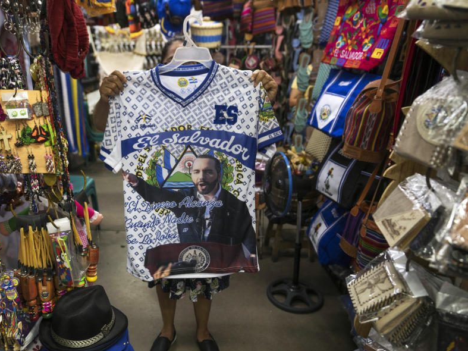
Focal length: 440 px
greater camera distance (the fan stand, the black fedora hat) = the fan stand
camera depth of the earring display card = 4.3 feet
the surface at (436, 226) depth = 3.0 feet
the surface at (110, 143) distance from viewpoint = 5.0 feet
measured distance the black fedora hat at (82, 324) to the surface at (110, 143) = 2.0 feet
